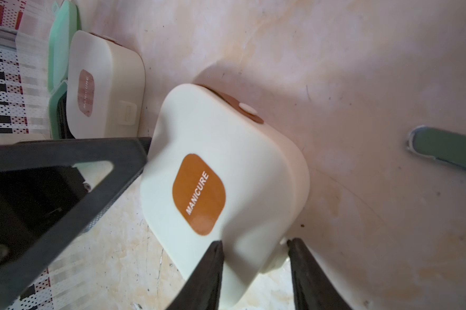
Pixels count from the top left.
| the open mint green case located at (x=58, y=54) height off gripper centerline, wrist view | up: 9.6 centimeters |
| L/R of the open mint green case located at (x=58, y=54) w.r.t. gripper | left |
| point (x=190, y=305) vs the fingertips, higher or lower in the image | lower |
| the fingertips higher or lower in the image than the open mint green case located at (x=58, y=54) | lower |
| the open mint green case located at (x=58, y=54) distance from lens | 28.2 centimeters |
